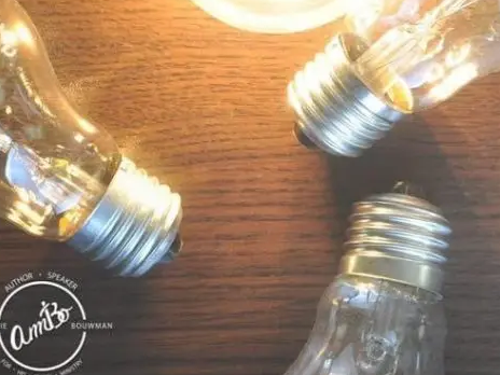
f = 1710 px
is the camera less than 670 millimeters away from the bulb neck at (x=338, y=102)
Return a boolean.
true
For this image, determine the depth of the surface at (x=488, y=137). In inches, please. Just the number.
18.3
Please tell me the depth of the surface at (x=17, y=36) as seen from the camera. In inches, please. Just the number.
17.2
